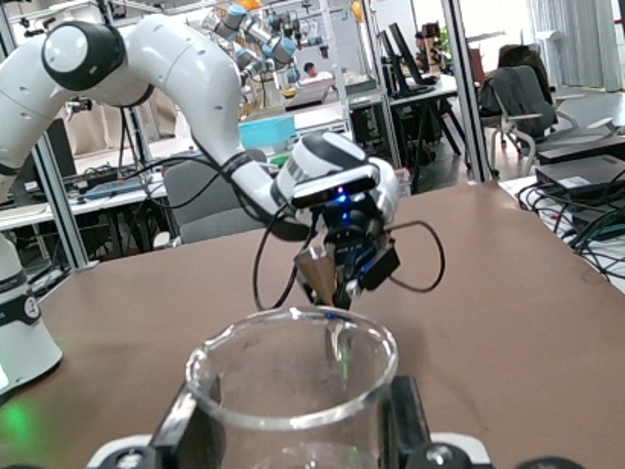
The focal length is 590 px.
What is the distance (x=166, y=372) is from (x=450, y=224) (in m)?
0.69

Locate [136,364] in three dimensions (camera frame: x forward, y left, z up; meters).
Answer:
(1.027, 0.295, -0.217)

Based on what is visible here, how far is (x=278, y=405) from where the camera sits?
174 millimetres

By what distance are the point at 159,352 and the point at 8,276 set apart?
0.914 feet

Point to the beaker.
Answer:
[290,405]

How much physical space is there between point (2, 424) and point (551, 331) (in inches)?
32.35

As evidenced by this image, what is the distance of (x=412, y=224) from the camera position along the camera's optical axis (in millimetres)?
1375

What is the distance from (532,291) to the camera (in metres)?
0.93

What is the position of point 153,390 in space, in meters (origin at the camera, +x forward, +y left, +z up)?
(0.926, 0.240, -0.235)

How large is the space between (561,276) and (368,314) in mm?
325

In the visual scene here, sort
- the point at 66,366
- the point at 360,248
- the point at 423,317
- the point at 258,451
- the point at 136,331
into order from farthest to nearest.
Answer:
the point at 136,331 > the point at 66,366 > the point at 423,317 > the point at 360,248 > the point at 258,451

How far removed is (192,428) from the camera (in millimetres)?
139

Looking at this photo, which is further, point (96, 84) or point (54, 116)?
point (54, 116)

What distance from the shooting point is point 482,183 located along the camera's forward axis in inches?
61.47

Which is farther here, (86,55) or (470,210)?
(470,210)

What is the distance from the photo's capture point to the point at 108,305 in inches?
52.96

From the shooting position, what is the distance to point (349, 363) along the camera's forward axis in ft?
0.55

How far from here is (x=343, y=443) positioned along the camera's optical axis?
0.14m
